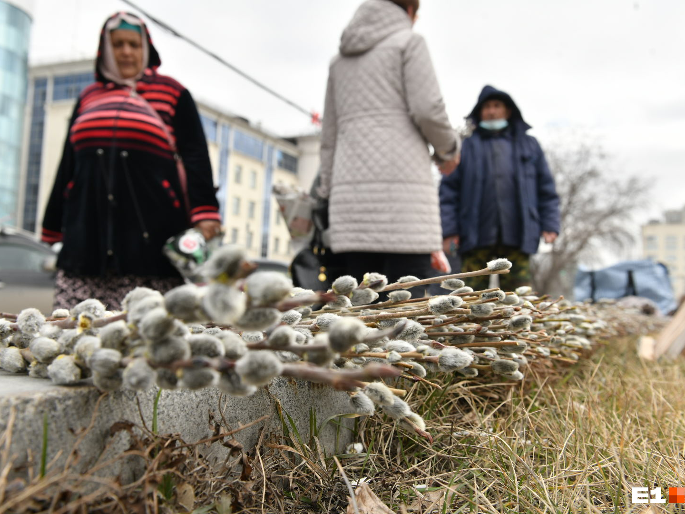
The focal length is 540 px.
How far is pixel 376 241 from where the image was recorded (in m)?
2.50

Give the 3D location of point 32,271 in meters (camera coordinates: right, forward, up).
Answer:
(-4.33, 7.52, -0.20)

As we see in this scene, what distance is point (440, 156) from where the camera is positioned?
2.71 m

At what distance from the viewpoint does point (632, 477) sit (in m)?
1.15

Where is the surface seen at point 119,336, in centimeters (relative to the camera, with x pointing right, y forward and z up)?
(-27, 64, -9)

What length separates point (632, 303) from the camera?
8973 millimetres

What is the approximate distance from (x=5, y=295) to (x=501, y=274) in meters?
6.48

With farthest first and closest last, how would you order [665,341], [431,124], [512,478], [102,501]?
[665,341]
[431,124]
[512,478]
[102,501]

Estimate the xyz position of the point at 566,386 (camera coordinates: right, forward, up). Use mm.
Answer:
(834, 2005, -482)

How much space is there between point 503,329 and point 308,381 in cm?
43

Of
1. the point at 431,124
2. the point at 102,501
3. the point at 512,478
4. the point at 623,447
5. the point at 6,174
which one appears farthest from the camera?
the point at 6,174

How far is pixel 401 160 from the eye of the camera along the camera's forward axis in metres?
2.55

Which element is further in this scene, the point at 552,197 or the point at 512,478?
the point at 552,197

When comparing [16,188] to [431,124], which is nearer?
[431,124]

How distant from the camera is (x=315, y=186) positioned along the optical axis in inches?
126

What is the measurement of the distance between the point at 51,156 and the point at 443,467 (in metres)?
38.4

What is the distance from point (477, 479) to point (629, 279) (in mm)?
12521

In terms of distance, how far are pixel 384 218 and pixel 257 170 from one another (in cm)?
4039

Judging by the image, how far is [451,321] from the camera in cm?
108

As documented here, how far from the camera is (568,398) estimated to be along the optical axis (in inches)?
65.0

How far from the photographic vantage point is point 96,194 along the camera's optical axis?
2.58m

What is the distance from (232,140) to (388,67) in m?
38.2
